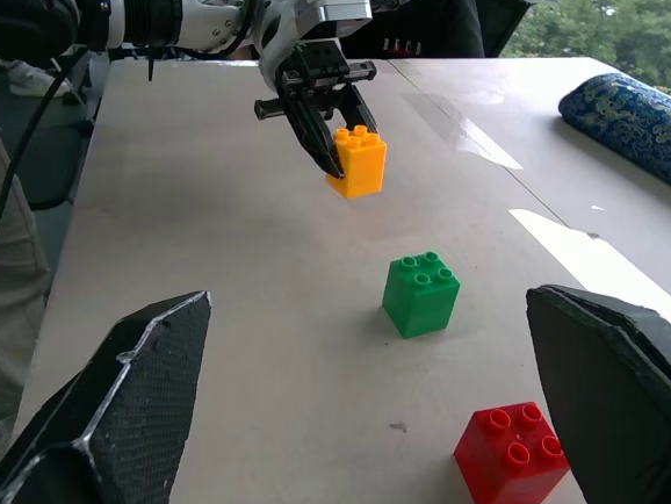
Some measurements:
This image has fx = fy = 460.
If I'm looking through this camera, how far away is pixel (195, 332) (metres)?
About 0.091 m.
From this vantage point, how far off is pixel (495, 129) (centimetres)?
About 51.2 cm.
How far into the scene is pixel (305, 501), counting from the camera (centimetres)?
About 19.6 cm.
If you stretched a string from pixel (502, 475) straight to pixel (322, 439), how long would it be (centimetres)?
About 8.2 cm.
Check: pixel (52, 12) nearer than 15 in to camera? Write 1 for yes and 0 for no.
1
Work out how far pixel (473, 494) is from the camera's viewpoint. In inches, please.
About 7.9 in.
